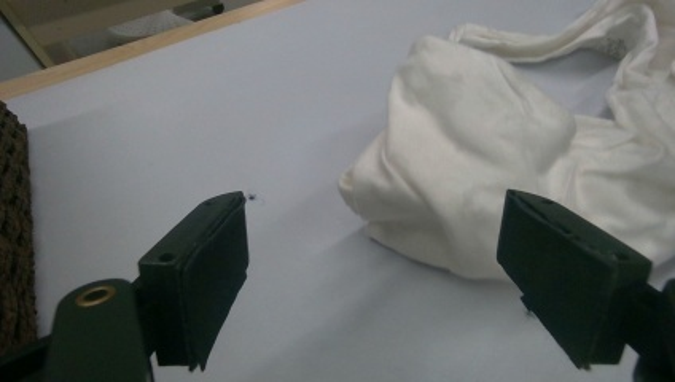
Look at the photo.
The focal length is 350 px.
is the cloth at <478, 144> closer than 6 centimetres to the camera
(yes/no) No
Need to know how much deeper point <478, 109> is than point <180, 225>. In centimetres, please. 6.4 centimetres
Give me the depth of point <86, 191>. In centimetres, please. 21.3 centimetres
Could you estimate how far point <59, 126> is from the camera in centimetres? 26.2 centimetres
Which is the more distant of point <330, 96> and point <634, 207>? Point <330, 96>
